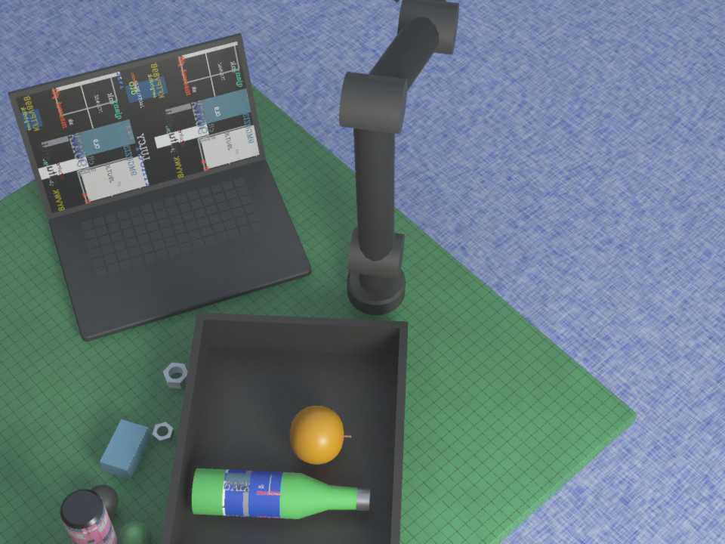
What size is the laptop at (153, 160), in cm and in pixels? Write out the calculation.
True span ≈ 38.3 cm
Edges: (124, 62), (198, 308)
Span in the image = √((198 − 124)² + (308 − 62)²) = 257 px
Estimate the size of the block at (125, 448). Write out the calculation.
True span ≈ 7.5 cm
Edges: (113, 474), (138, 424)
Span in the image = √((138 − 113)² + (474 − 424)²) = 56 px
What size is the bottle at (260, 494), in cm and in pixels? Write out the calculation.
True span ≈ 23.1 cm
Edges: (192, 491), (369, 499)
Span in the image = √((369 − 192)² + (499 − 491)²) = 177 px
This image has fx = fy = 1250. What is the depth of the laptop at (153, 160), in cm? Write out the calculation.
Distance from the camera = focal length × true span ÷ span in the image = 1250 × 38.3 ÷ 257 = 186.3 cm
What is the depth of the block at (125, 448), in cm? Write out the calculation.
Distance from the camera = focal length × true span ÷ span in the image = 1250 × 7.5 ÷ 56 = 167.4 cm
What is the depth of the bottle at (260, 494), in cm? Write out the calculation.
Distance from the camera = focal length × true span ÷ span in the image = 1250 × 23.1 ÷ 177 = 163.1 cm
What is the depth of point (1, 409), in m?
1.767
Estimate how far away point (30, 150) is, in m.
1.882
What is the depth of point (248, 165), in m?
2.013
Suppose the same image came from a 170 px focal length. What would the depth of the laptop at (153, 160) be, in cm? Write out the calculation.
Distance from the camera = focal length × true span ÷ span in the image = 170 × 38.3 ÷ 257 = 25.3 cm
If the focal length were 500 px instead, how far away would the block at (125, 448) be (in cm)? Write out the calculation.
Distance from the camera = focal length × true span ÷ span in the image = 500 × 7.5 ÷ 56 = 67.0 cm
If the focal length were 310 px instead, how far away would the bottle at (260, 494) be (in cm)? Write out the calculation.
Distance from the camera = focal length × true span ÷ span in the image = 310 × 23.1 ÷ 177 = 40.5 cm
